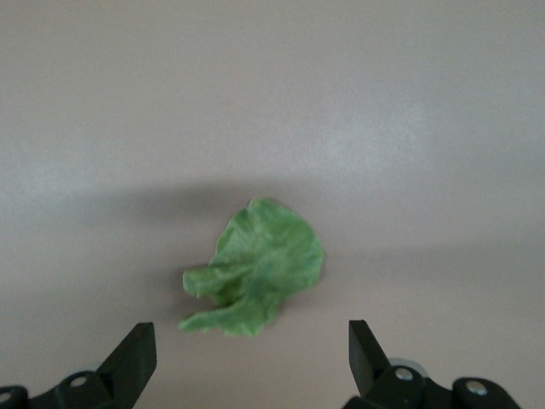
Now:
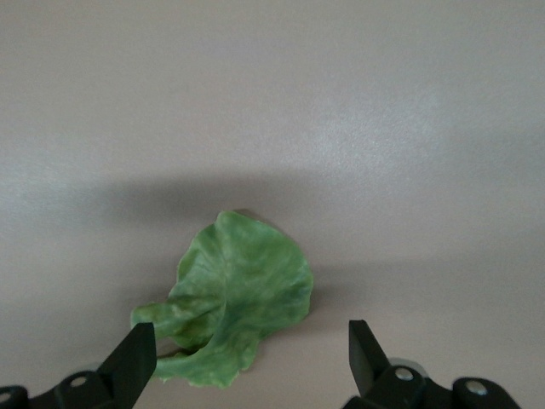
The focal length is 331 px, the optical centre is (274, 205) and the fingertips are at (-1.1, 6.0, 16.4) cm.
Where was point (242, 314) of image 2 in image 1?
[268, 277]
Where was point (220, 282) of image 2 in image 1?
[252, 252]
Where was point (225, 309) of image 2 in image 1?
[256, 272]
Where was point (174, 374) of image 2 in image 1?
[214, 324]
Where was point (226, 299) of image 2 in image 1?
[257, 264]
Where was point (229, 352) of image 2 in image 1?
[257, 307]
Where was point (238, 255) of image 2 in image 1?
[266, 231]
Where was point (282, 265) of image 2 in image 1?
[299, 240]
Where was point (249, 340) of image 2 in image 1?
[272, 300]
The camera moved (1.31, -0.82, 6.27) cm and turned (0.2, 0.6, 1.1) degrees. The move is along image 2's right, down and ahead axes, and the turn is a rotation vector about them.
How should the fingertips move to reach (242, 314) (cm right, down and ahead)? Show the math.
In image 1: (268, 277)
Lens distortion: small
Corrected for the turn = (268, 277) rotated by (-0.2, -0.6, -1.1) degrees = (266, 278)
Shift in y = 278 - 314 = -36 px
Pixels from centre = 278 - 205 = 73 px
Depth = (focal length * move down - pixels from centre * move ahead) / shift = (331 * (-0.82) - 73 * 6.27) / (-36) = (-271.42 - 457.71) / (-36) = -729.13 / (-36) = 20.3 cm
Right of the camera = (x - centre x) * depth / focal length = (242 - 274) * 20.3 / 331 = -2.0 cm
Down from the camera = (y - centre y) * depth / focal length = (314 - 205) * 20.3 / 331 = 6.7 cm
From the fingertips = (right, down, depth) - fingertips = (-2.0, 6.7, 20.3) - (-1.1, 6.0, 16.4) = (-0.9, 0.7, 3.9) cm
Between the fingers? no
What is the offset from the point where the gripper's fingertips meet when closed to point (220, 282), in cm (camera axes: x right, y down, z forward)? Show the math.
In image 1: (252, 252)
Lens distortion: small
Corrected for the turn = (252, 252) rotated by (-0.2, -0.6, -1.1) degrees = (249, 254)
Shift in x = 249 - 220 = 29 px
Pixels from centre = 249 - 274 = -25 px
Depth = (focal length * move right - pixels from centre * move ahead) / shift = (331 * 1.31 - (-25) * 6.27) / 29 = (433.61 - (-156.75)) / 29 = 590.36 / 29 = 20.4 cm
Right of the camera = (x - centre x) * depth / focal length = (220 - 274) * 20.4 / 331 = -3.3 cm
Down from the camera = (y - centre y) * depth / focal length = (282 - 205) * 20.4 / 331 = 4.7 cm
From the fingertips = (right, down, depth) - fingertips = (-3.3, 4.7, 20.4) - (-1.1, 6.0, 16.4) = (-2.2, -1.3, 4.0) cm
Between the fingers? no
